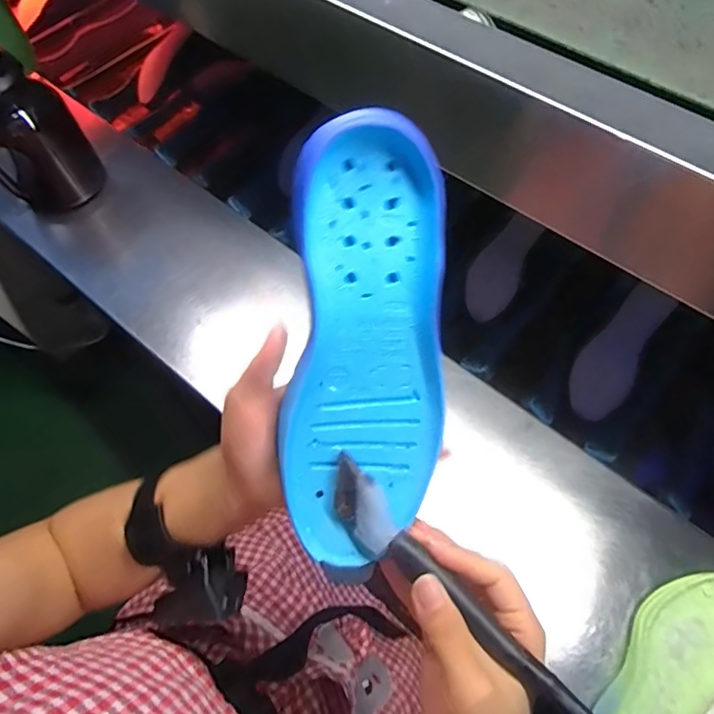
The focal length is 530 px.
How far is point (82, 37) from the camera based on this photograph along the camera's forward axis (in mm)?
1155

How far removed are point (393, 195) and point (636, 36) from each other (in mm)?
208

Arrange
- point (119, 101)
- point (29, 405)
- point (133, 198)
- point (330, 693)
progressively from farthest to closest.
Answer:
point (29, 405), point (119, 101), point (133, 198), point (330, 693)

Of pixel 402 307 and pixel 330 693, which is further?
pixel 330 693

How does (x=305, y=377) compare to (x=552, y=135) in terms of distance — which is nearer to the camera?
(x=305, y=377)

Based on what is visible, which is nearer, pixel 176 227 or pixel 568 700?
pixel 568 700

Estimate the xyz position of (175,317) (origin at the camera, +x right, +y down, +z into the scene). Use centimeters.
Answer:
(-25.2, -5.6, 75.3)

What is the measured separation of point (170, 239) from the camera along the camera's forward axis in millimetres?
839

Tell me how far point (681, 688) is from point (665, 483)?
0.246 meters

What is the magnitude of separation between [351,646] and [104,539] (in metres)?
0.284

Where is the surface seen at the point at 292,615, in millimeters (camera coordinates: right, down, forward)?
(-60, 245, 528)

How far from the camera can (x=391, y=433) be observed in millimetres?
318

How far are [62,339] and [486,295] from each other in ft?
3.472

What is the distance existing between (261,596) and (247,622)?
0.041 meters

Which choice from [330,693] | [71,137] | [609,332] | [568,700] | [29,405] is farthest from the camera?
[29,405]

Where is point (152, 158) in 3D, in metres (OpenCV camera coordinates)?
(-0.343, -0.336, 0.893)

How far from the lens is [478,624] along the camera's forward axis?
0.276 m

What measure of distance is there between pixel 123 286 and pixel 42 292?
1.853ft

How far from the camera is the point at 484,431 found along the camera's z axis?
0.634 meters

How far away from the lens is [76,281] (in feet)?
2.765

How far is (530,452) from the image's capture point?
0.631m

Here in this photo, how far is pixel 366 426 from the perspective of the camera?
31.6 centimetres

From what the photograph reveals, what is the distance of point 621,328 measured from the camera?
26.77 inches
